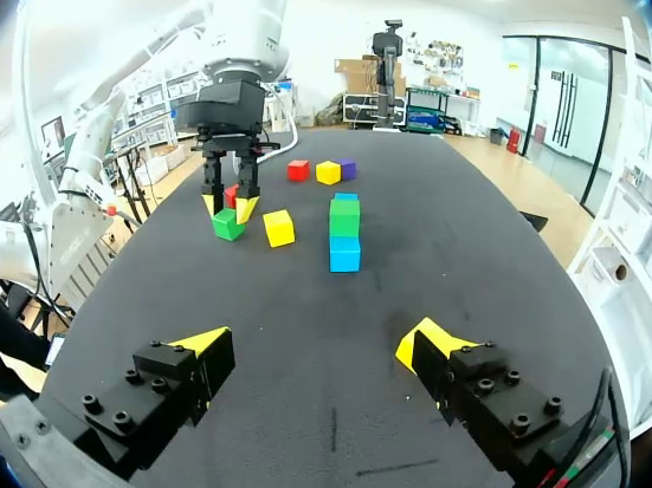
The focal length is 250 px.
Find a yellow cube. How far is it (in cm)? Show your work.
Position in the image: (278, 222)
Edges: (275, 211), (283, 244)
Apparent size = √((283 − 275)² + (244 − 211)²) = 34 px
Physical size ≈ 4.1 cm
Depth = focal length × physical size ÷ apparent size = 250 × 4.1 ÷ 34 = 30.1 cm
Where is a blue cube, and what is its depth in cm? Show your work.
Position in the image: (343, 247)
Edges: (344, 238), (344, 272)
Apparent size = 272 − 238 = 34 px
Physical size ≈ 3.6 cm
Depth = focal length × physical size ÷ apparent size = 250 × 3.6 ÷ 34 = 26.5 cm
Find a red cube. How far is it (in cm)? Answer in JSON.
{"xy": [298, 167], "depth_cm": 42.2}
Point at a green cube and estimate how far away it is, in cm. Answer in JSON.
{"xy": [227, 229], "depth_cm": 29.5}
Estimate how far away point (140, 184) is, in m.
2.34
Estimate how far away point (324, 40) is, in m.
3.06
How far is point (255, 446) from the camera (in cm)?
12.7
